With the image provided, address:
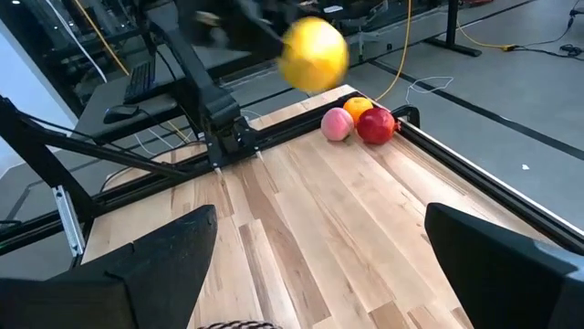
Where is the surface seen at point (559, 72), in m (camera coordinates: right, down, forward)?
(2.077, -0.723, 2.332)

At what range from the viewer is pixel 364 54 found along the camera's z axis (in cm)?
347.0

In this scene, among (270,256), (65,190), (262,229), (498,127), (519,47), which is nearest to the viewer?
(270,256)

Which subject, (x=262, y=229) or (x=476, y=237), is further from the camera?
(x=262, y=229)

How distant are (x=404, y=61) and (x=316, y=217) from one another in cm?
304.9

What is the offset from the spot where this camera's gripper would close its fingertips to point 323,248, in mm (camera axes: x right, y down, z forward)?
(31, 119, 377)

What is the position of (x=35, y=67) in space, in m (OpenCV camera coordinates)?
(-2.503, -0.919, 2.794)

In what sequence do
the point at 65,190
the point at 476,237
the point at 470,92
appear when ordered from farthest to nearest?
the point at 470,92, the point at 65,190, the point at 476,237

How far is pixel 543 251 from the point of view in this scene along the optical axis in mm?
68

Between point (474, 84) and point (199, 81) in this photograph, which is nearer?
point (199, 81)

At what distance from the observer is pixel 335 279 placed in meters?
0.437

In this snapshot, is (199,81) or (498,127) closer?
(199,81)

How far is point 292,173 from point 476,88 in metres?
2.388

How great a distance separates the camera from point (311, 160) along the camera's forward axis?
681mm

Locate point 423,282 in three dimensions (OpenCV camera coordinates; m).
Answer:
(0.172, 0.163, 0.404)

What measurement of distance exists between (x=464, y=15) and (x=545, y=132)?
2.691 metres

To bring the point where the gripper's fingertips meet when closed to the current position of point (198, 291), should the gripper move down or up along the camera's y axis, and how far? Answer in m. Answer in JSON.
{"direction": "down", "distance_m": 0.021}

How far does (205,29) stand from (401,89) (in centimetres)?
261.5

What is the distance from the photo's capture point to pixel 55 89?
9.656 feet

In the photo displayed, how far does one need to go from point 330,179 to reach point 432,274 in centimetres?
26.6

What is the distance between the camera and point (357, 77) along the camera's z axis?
309.3 centimetres

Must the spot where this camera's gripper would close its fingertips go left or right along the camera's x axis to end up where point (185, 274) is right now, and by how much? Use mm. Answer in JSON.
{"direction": "left", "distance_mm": 42}

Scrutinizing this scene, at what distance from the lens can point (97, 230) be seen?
654mm

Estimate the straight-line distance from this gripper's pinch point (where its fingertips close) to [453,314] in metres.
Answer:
0.355

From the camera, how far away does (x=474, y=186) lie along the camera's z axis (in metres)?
0.515

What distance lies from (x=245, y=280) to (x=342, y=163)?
0.314m

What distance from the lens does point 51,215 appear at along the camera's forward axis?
70.3 cm
